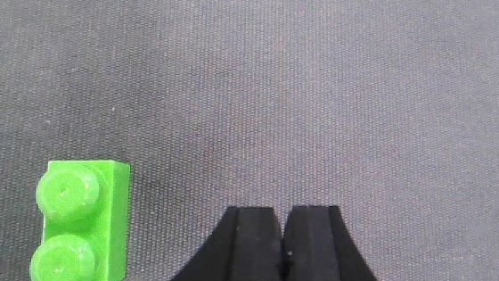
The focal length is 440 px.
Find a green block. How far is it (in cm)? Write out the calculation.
Position in the image: (82, 194)
Opposite edges: (44, 227), (126, 230)
Size in pixels = sqrt((126 - 44)**2 + (230 - 227)**2) = 82 px
Real size ~ 4.1 cm
Distance from the camera = focal length * real size / size in pixels = 440 * 4.1 / 82 = 22.0 cm
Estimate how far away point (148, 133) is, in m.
0.254
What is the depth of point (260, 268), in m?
0.084
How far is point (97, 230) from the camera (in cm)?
20.8
